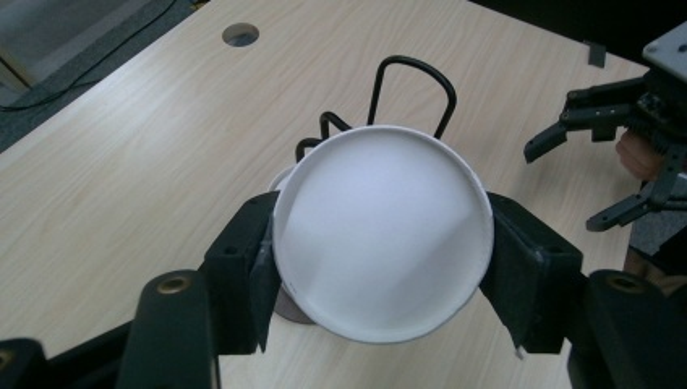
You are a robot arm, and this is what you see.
How far away does pixel 504,352 sit from the point where this was shot? Reply in plain English.
Answer:
The camera is separated from pixel 504,352 by 29.4 centimeters.
Pixel 669,276 is less than 20 centimeters from camera, true?
Answer:
No.
Depth to pixel 282,206, please. Reply in plain English.
Answer:
The z-distance from the camera to pixel 282,206 is 8.4 centimeters.
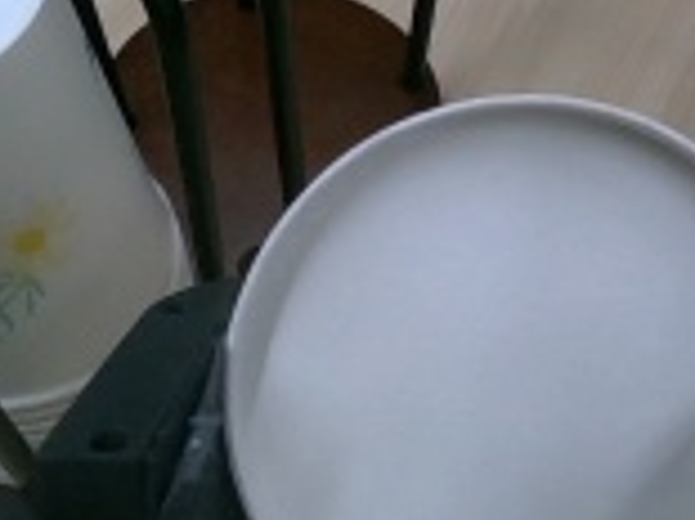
How far away does pixel 244,47 sit from the point where this was shot? Reply in plain English.
Answer:
The camera is separated from pixel 244,47 by 32.2 centimeters.
Pixel 172,96 is less than 9 centimeters from camera, true?
Answer:
No.
Depth to pixel 114,293, please. Reply in plain English.
Answer:
The z-distance from the camera to pixel 114,293 is 19.9 centimeters.
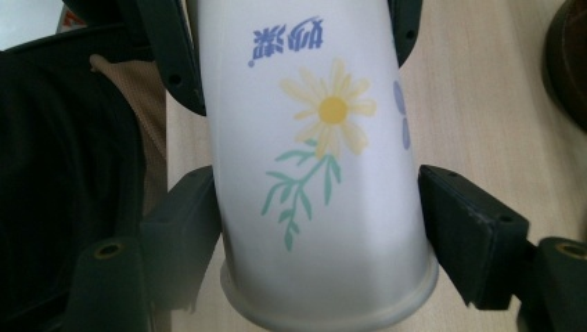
How far away does pixel 475,122 sit from the point where this was shot? Reply in plain English.
Answer:
The camera is separated from pixel 475,122 by 15.0 centimeters.
Pixel 440,194 is less than 20 centimeters from camera, true?
Answer:
Yes.
Depth to pixel 530,22, please. Reply in plain English.
Answer:
The z-distance from the camera to pixel 530,22 is 15.6 centimeters.
